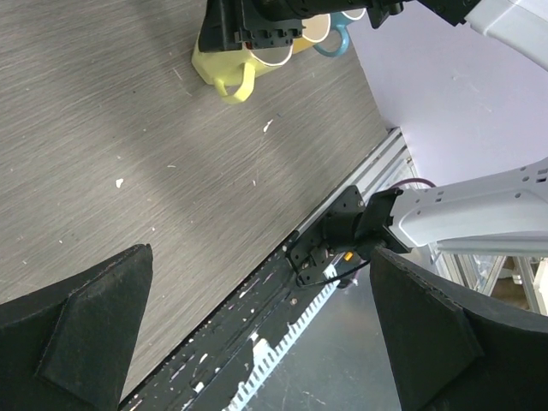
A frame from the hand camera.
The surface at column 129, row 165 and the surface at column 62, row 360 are 34.7 cm apart.
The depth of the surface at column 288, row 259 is 54.7 cm.
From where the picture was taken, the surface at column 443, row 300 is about 9.0 cm away.
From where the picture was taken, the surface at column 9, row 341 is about 6.6 cm away.
